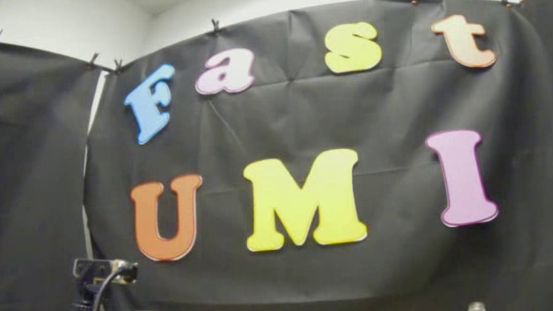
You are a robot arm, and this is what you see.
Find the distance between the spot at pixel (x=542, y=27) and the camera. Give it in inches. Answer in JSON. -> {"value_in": 28.8}
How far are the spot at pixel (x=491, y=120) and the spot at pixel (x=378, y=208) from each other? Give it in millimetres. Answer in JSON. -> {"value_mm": 462}
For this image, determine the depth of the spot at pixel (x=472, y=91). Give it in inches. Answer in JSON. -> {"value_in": 32.1}
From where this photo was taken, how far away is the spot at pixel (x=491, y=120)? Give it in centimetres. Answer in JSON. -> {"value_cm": 74.6}
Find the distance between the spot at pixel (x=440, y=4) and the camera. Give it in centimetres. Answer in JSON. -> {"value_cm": 98.7}
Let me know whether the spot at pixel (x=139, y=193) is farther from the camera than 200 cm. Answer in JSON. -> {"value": false}
